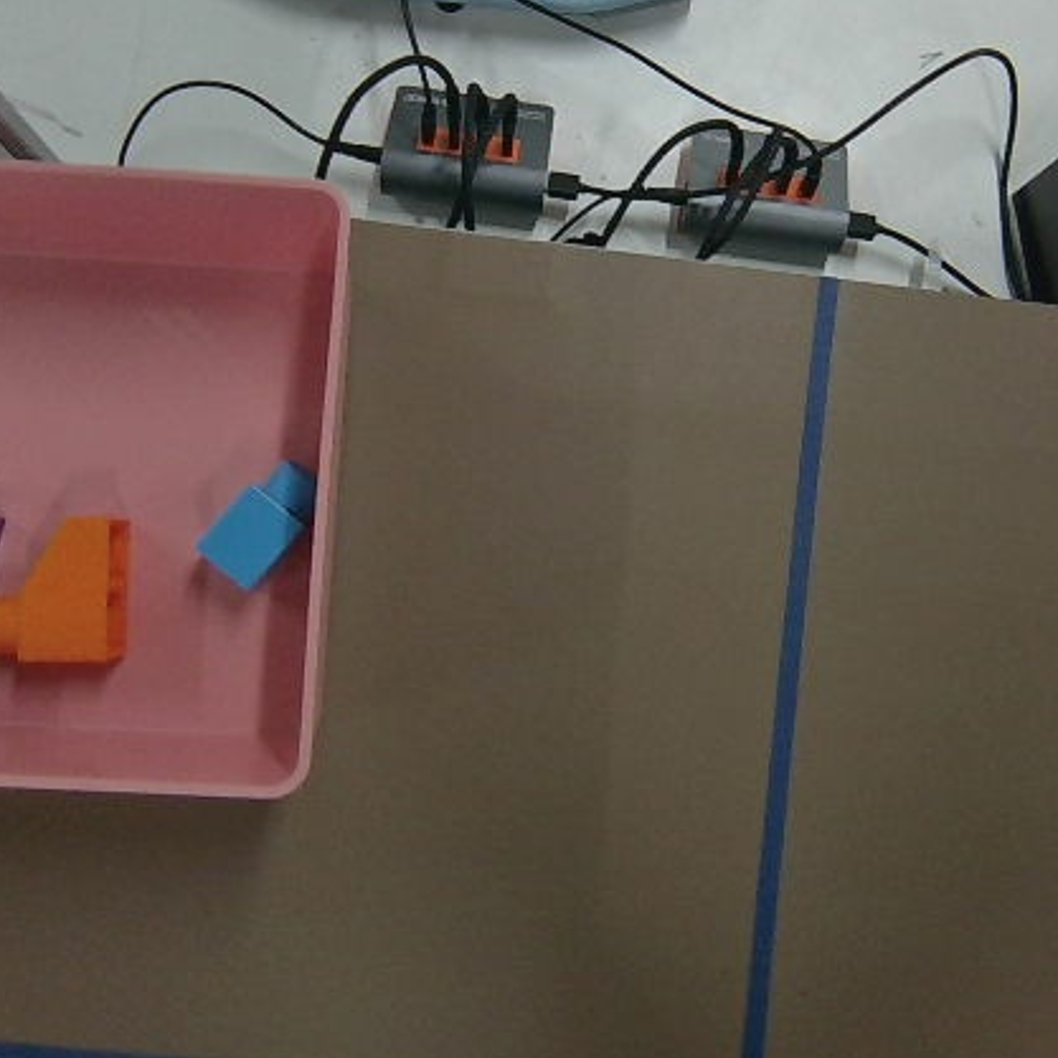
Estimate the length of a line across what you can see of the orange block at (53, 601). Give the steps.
True span ≈ 5.2 cm
Edges: (53, 541), (53, 663)
Apparent span = 663 − 541 = 122 px
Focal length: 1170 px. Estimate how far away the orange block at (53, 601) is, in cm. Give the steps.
Depth = focal length × true span / apparent span = 1170 × 5.2 / 122 = 49.9 cm
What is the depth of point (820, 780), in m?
0.554
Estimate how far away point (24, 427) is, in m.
0.546
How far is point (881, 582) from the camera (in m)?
0.569
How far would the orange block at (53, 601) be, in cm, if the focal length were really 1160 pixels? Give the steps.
Depth = focal length × true span / apparent span = 1160 × 5.2 / 122 = 49.4 cm
